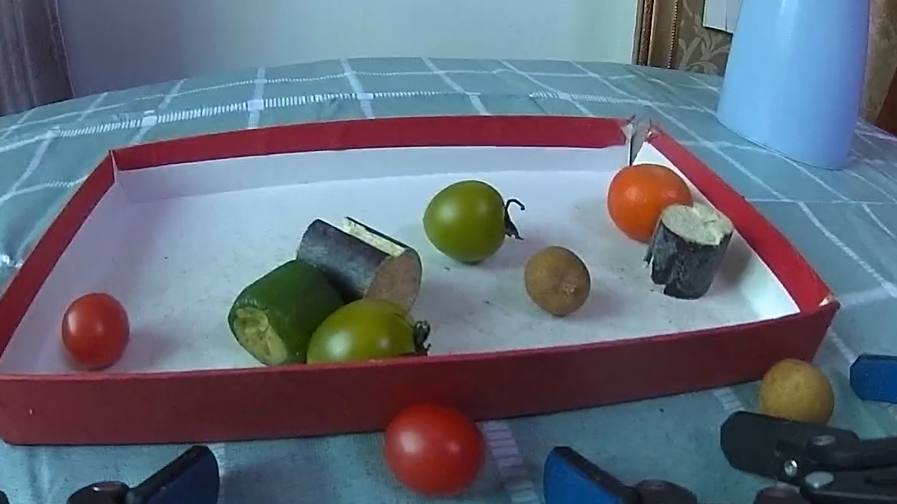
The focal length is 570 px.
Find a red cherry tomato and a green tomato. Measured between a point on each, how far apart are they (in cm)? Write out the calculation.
Red cherry tomato: at (434, 449), depth ≈ 14.5 cm
Green tomato: at (468, 223), depth ≈ 22.8 cm
Offset in the image plane ≈ 7.6 cm
Depth offset = 22.8 - 14.5 = 8.3 cm
Straight-line distance = √(offset in the image plane² + depth offset²) = √(7.6² + 8.3²) = 11.3 cm
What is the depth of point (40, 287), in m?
0.201
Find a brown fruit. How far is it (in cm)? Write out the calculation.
Location: (557, 281)
Edges: (532, 255), (582, 305)
Apparent span = √((582 - 532)² + (305 - 255)²) = 71 px
Physical span ≈ 2.7 cm
Distance = focal length · physical span / apparent span = 570 · 2.7 / 71 = 21.7 cm
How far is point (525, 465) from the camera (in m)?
0.160
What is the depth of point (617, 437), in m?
0.167
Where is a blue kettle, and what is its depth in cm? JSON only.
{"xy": [797, 62], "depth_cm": 35.9}
